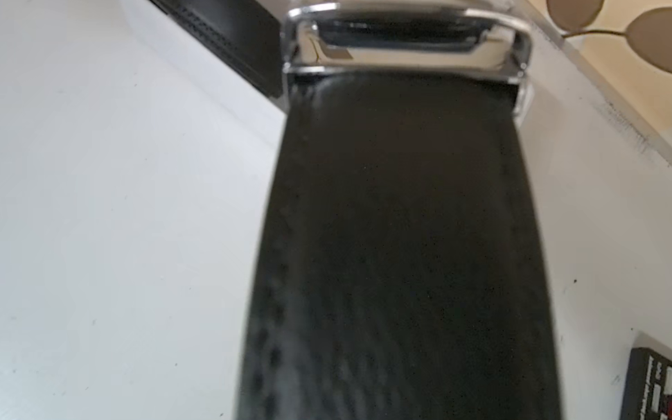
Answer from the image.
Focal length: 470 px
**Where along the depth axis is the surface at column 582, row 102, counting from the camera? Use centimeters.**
About 48.4 cm

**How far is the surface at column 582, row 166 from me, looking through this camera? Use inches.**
About 18.2 in

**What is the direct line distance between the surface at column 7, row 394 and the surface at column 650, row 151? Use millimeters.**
About 606 mm

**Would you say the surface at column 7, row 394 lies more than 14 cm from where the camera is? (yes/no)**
Yes

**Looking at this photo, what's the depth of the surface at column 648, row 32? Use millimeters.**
About 430 mm

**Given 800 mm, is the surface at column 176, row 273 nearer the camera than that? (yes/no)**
Yes

